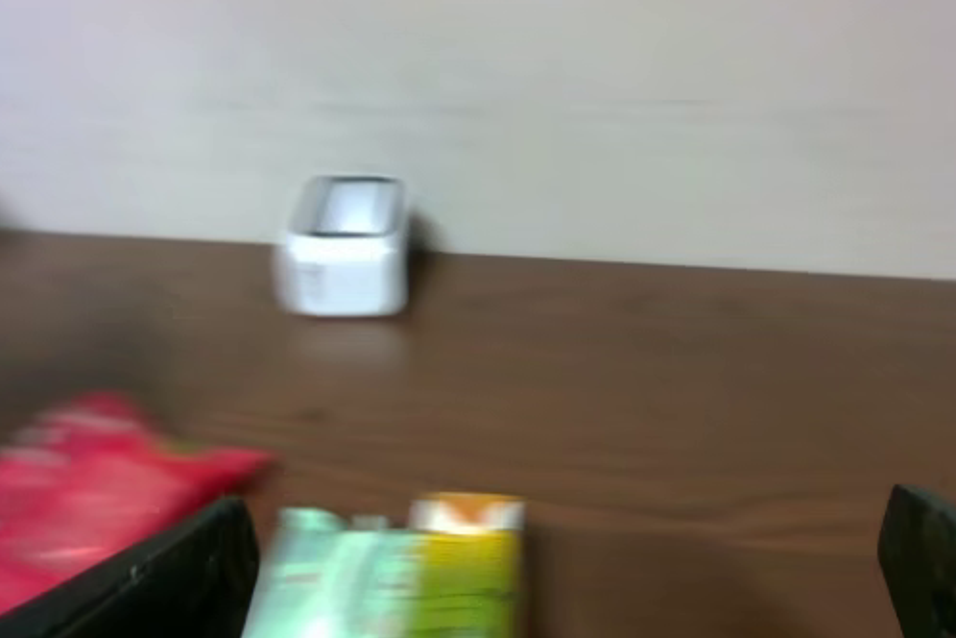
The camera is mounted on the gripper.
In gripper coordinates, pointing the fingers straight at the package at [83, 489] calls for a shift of 22.0 cm to the left and 11.8 cm down.
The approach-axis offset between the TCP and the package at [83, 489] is 15.4 cm.
